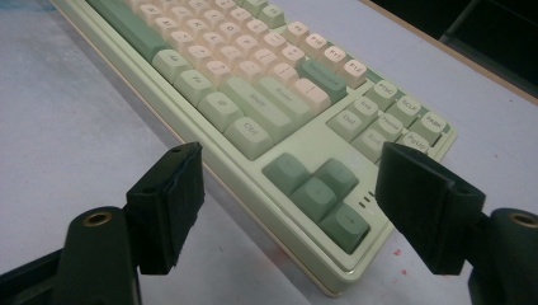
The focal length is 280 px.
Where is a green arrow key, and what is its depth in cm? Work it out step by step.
Pixel: (317, 189)
Edges: (302, 185), (328, 211)
Apparent span = √((328 − 302)² + (211 − 185)²) = 37 px
True span ≈ 1.7 cm
Depth = focal length × true span ÷ apparent span = 280 × 1.7 ÷ 37 = 12.9 cm
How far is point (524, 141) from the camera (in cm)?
27.7
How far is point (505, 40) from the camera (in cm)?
126.1
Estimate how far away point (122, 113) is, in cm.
16.9
